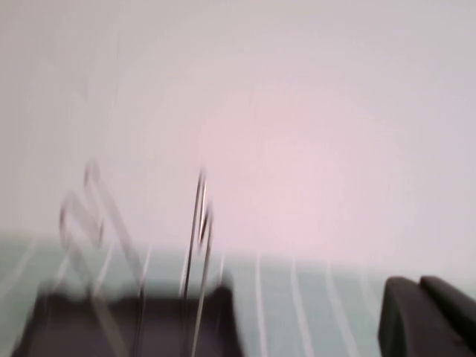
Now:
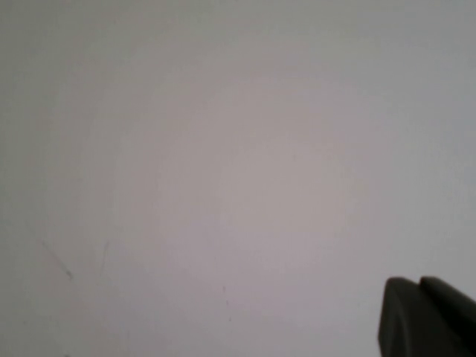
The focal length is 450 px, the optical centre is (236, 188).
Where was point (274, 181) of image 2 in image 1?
out of view
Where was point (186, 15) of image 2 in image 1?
out of view
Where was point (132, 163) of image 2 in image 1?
out of view
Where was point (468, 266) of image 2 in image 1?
out of view
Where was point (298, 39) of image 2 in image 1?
out of view
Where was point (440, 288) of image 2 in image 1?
on the gripper
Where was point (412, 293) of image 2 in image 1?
on the gripper
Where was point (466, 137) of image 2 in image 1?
out of view
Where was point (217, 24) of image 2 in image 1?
out of view
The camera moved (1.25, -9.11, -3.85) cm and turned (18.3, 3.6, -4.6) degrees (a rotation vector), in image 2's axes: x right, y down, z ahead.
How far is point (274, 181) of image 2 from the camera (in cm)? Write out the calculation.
Same point in image 1: out of view, so can't triangulate
Depth ≈ 44.3 cm
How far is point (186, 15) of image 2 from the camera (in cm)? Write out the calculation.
Same point in image 1: out of view, so can't triangulate
Depth ≈ 44.0 cm
